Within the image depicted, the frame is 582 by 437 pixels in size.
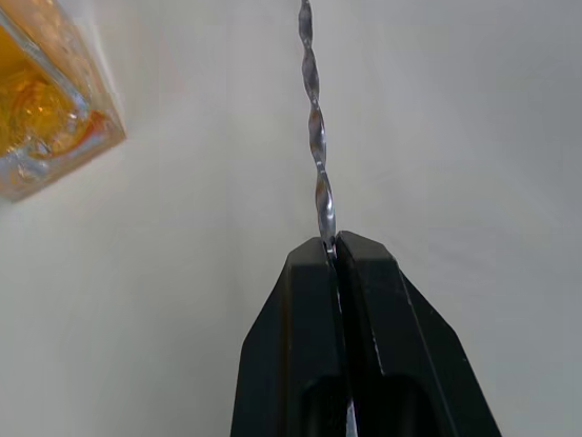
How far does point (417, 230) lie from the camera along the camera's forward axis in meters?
0.134

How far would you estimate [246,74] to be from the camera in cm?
17.7

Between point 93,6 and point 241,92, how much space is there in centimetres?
11.7

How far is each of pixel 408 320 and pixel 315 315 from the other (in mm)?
15

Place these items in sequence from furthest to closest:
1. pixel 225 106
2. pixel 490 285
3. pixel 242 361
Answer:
pixel 225 106 → pixel 490 285 → pixel 242 361

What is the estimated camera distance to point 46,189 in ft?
0.567

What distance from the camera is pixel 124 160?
6.78 inches

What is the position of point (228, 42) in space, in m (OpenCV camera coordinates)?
(-0.028, -0.080, 0.187)

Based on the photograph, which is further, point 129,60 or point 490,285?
point 129,60

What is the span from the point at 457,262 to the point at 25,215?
0.166 metres

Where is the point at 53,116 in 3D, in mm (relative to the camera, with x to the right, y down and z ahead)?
(-84, -36, 147)

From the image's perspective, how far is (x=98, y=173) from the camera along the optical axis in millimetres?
172

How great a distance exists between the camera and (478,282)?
4.90 inches

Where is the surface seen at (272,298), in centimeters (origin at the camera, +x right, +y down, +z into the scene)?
(-0.3, 1.4, 7.2)

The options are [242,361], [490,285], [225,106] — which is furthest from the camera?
[225,106]

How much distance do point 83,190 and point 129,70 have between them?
64mm

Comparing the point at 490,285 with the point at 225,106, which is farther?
the point at 225,106

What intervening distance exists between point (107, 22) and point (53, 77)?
0.298 ft

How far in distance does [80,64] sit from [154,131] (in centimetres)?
4.3

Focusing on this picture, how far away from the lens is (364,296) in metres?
0.068

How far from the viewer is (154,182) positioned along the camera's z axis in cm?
16.5

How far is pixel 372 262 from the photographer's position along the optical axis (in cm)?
7.5
